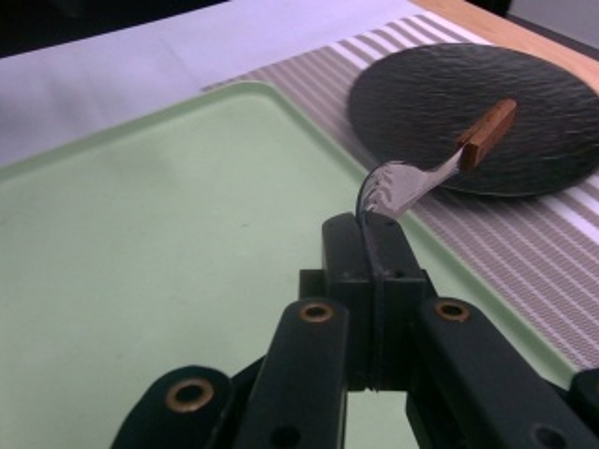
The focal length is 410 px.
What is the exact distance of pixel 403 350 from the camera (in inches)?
3.16

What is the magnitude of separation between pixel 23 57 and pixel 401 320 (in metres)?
0.56

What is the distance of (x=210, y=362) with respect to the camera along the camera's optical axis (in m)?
0.23

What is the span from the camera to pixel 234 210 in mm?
297

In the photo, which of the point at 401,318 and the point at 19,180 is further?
the point at 19,180

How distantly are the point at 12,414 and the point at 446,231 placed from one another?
270mm

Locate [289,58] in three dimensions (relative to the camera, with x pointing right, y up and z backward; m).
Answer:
(-0.010, 0.177, -0.436)

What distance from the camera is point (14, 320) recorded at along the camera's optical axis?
0.25 metres

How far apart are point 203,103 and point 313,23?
7.74 inches

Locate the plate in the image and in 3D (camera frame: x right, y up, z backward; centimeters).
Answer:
(543,103), at (21.1, 10.4, -33.8)

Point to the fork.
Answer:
(412, 184)

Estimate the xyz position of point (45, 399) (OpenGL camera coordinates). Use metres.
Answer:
(-0.133, -0.092, -0.220)

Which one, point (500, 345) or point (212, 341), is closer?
point (500, 345)

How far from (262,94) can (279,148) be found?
8.0 centimetres

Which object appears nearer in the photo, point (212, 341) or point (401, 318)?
point (401, 318)

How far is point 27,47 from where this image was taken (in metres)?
0.51

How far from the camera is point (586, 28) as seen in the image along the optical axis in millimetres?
1389

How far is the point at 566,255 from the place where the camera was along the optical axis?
25.0 centimetres

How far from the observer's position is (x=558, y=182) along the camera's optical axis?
267mm
